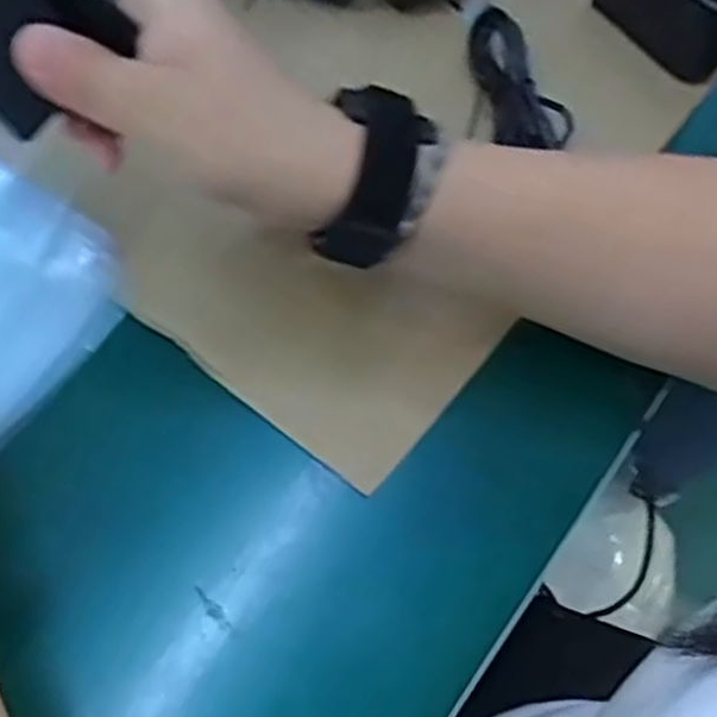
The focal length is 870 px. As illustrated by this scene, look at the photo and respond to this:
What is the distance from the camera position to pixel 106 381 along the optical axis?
373mm

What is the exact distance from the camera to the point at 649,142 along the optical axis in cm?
50.3

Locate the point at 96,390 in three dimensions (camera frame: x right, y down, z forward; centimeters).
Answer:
(-11.5, 1.6, 37.2)

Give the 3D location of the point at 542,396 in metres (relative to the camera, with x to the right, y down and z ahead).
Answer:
(0.077, 0.020, 0.383)

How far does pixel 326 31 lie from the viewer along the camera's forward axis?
489mm

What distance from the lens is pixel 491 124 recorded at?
45.5 cm

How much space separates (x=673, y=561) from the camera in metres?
1.08

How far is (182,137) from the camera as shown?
0.30 meters

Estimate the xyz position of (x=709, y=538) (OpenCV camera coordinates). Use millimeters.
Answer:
(408, 219, 1043)

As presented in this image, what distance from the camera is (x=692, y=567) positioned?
3.429ft

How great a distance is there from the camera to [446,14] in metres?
0.47

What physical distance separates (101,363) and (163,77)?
13.3cm

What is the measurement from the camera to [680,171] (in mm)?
348

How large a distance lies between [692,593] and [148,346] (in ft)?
2.84
